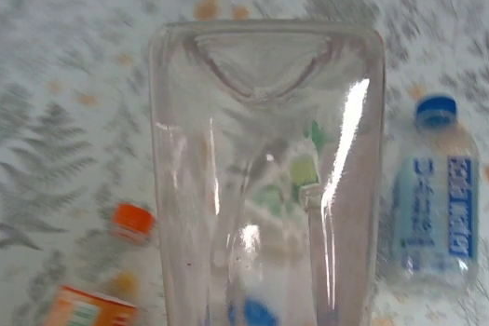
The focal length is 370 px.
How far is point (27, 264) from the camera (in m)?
0.324
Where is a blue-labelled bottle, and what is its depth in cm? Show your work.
Pixel: (433, 247)
Edge pixels: (394, 192), (477, 196)
Size in the image = sqrt((477 - 394)^2 + (196 - 192)^2) = 83 px
Actual size ≈ 5.6 cm
Depth = focal length * actual size / size in the image = 370 * 5.6 / 83 = 25.0 cm
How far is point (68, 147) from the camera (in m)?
0.360
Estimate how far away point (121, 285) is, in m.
0.311
